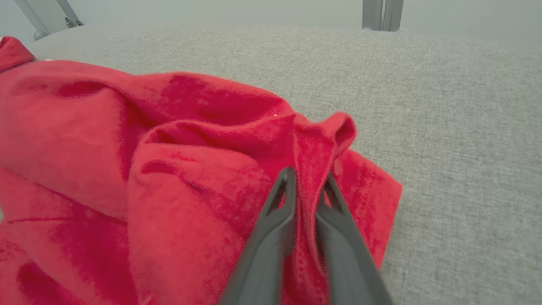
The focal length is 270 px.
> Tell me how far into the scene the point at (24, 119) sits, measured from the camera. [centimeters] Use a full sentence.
The point at (24, 119) sits 10.8 cm from the camera.
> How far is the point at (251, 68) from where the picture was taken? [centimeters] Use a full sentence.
The range from the camera to the point at (251, 68) is 23.6 cm.
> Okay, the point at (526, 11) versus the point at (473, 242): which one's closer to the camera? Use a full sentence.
From the camera's viewpoint, the closer of the point at (526, 11) and the point at (473, 242) is the point at (473, 242).
